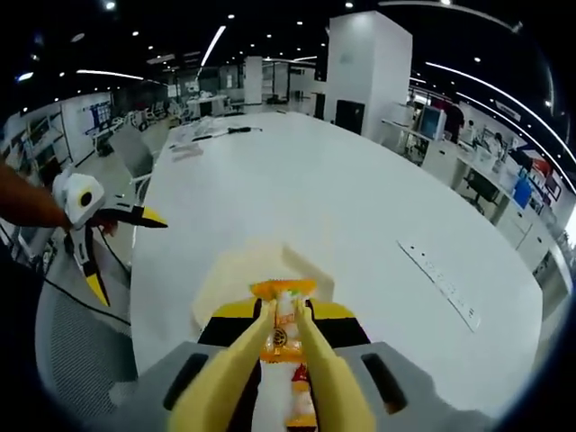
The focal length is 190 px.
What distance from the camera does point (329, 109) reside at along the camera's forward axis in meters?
2.911

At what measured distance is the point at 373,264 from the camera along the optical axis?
0.348 m

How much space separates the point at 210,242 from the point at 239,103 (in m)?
6.527

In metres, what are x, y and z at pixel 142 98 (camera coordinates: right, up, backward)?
(-4.871, 4.035, -4.132)

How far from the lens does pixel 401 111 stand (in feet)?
6.152

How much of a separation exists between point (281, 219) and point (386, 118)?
9.833ft

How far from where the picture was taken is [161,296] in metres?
0.268

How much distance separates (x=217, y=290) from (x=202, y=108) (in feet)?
17.926

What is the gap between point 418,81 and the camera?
152.35 inches

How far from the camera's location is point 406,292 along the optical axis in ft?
0.952

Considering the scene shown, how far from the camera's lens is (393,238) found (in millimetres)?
401

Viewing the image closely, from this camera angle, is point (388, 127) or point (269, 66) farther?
point (269, 66)

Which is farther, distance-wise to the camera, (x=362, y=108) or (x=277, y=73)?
(x=277, y=73)

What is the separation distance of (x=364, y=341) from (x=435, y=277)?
396 millimetres

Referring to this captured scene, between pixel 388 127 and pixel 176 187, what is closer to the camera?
pixel 176 187

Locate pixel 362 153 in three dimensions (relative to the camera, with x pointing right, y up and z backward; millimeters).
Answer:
(372, 308, -836)

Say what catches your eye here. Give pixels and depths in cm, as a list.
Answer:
- orange snack packet (282, 287): 13.7 cm
- long strip (439, 281): 29.9 cm

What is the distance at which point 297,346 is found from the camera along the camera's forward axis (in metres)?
0.104
